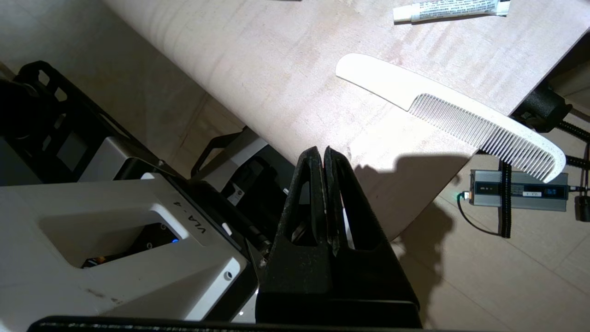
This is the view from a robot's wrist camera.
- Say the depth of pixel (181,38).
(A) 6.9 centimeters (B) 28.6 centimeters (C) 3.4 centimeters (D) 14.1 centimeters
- B
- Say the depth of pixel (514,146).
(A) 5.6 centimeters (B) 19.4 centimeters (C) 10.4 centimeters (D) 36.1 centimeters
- B
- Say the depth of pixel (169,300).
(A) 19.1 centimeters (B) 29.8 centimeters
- B
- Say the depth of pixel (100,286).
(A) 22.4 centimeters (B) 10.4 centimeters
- A
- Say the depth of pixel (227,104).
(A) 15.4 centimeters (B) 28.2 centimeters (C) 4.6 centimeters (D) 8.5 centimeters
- B
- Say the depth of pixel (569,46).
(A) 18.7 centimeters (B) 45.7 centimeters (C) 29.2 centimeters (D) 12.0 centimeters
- A
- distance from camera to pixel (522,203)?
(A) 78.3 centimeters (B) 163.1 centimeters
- A
